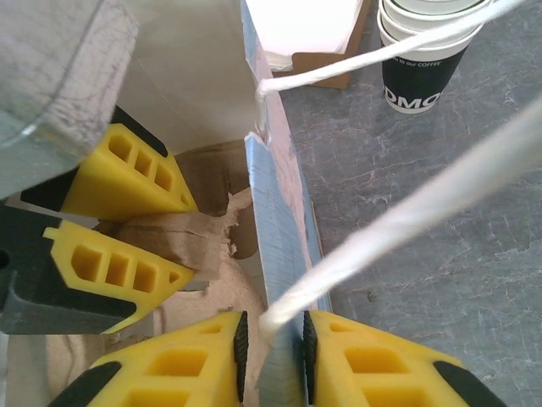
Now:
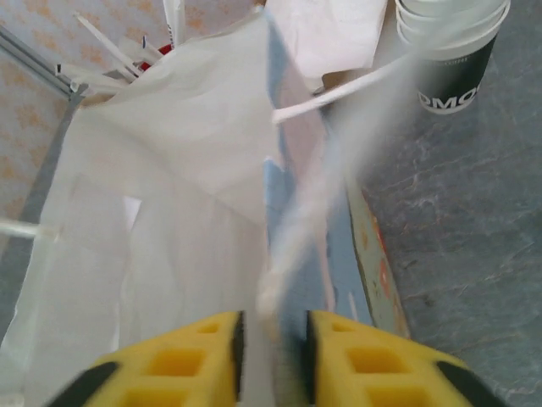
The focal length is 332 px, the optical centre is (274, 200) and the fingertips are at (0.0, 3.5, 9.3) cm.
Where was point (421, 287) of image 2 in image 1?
[366, 283]
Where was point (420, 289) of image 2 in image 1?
[365, 284]
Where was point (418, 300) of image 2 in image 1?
[362, 295]
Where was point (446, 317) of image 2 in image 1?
[386, 313]
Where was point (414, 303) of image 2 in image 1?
[357, 297]
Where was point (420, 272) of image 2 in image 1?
[366, 268]
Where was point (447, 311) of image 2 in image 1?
[387, 307]
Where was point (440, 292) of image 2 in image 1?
[383, 289]
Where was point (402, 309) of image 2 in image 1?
[346, 302]
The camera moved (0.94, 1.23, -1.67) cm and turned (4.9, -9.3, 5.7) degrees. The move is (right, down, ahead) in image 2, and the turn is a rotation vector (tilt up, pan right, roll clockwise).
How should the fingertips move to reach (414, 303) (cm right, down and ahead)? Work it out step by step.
Match in image 1: (357, 297)
Lens distortion: small
With the camera's turn undone = (357, 297) rotated by (-4.9, 9.3, -5.7) degrees = (432, 323)
Parallax in y = 323 − 303 = 20 px
Pixels from centre = 323 − 200 = 123 px
Depth = (focal length × move down − pixels from centre × move ahead) / parallax = (332 × 1.23 − 123 × (-1.67)) / 20 = (408.36 − (-205.41)) / 20 = 613.77 / 20 = 30.7 cm
Right of the camera = (x − centre x) × depth / focal length = (414 − 274) × 30.7 / 332 = 12.9 cm
Down from the camera = (y − centre y) × depth / focal length = (303 − 200) × 30.7 / 332 = 9.5 cm
From the fingertips = (right, down, depth) − fingertips = (12.9, 9.5, 30.7) − (0.0, 3.5, 9.3) = (12.9, 6.0, 21.4) cm
Between the fingers? no
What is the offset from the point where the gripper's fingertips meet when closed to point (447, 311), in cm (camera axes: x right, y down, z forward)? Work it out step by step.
Match in image 1: (387, 307)
Lens distortion: small
With the camera's turn undone = (387, 307) rotated by (-4.9, 9.3, -5.7) degrees = (469, 333)
Parallax in x = 469 − 447 = 22 px
Pixels from centre = 469 − 274 = 195 px
Depth = (focal length × move right − pixels from centre × move ahead) / parallax = (332 × 0.94 − 195 × (-1.67)) / 22 = (312.08 − (-325.65)) / 22 = 637.73 / 22 = 29.0 cm
Right of the camera ≈ 15.3 cm
Down from the camera ≈ 9.8 cm
From the fingertips = (right, down, depth) − fingertips = (15.3, 9.8, 29.0) − (0.0, 3.5, 9.3) = (15.3, 6.3, 19.7) cm
Between the fingers? no
